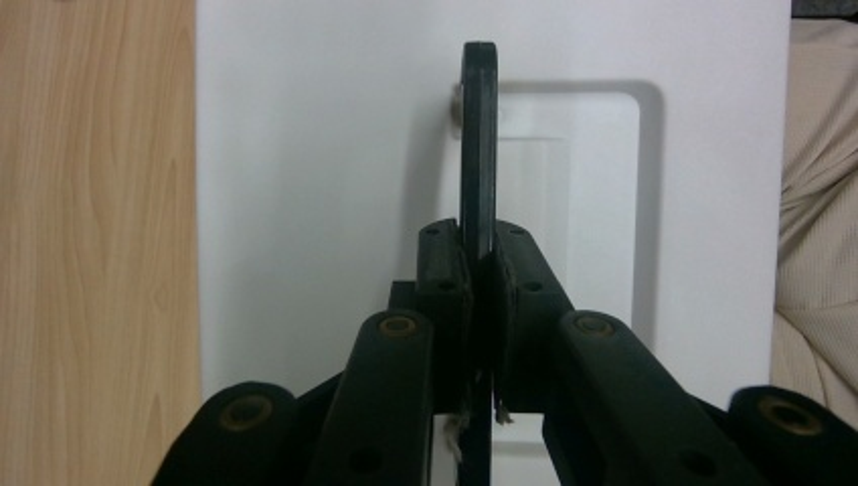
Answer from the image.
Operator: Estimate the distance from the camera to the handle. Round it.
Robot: 9 cm.
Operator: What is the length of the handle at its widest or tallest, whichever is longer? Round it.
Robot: 5 cm.
